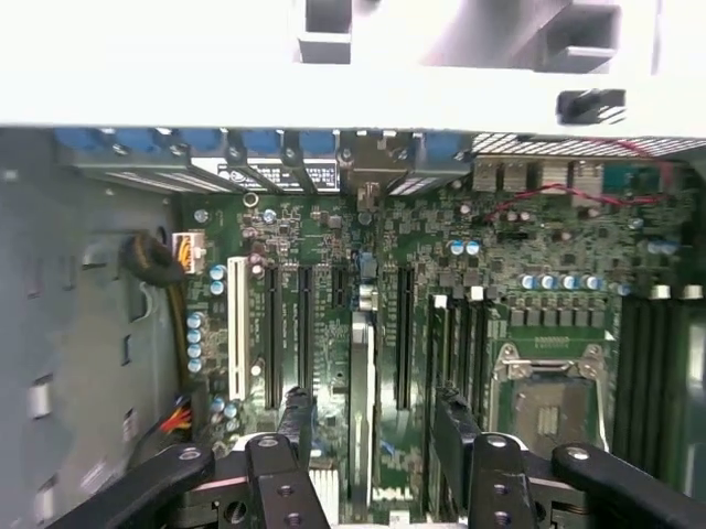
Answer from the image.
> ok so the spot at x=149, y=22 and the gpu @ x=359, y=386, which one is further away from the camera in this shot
spot at x=149, y=22
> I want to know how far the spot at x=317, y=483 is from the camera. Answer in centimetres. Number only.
27.8
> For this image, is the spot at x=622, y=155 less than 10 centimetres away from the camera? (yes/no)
No.
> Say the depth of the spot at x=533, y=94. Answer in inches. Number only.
4.6
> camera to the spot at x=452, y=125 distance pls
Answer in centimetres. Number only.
11.7
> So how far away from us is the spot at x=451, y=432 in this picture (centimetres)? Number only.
11.9
